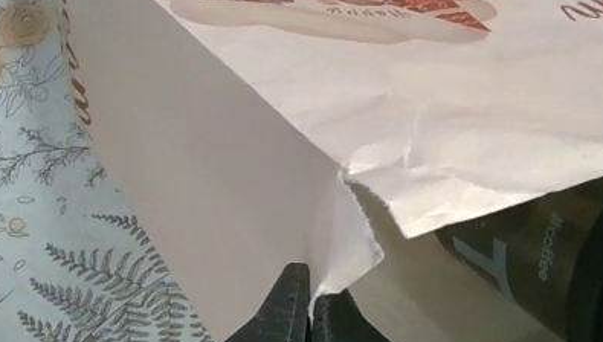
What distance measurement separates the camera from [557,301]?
0.20 meters

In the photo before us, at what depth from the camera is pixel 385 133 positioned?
12.1cm

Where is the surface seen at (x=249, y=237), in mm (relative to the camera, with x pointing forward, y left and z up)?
(152, 12, -15)

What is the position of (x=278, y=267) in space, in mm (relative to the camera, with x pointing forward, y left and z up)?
(144, 5, -21)

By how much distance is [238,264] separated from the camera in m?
0.16

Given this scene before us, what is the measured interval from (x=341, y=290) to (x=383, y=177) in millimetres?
25

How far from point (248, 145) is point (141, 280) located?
24.5 cm

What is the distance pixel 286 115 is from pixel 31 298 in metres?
0.27

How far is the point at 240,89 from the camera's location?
0.459 ft

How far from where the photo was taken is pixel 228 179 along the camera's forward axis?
0.15m

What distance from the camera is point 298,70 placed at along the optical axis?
0.14 meters

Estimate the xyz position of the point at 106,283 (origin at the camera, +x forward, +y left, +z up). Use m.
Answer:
(0.360, 0.106, -0.061)

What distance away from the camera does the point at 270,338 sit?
0.10m

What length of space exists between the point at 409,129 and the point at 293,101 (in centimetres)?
2.4

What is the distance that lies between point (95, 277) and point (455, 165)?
289mm

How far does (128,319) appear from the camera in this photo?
0.36 meters

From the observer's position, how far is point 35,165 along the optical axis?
364 millimetres
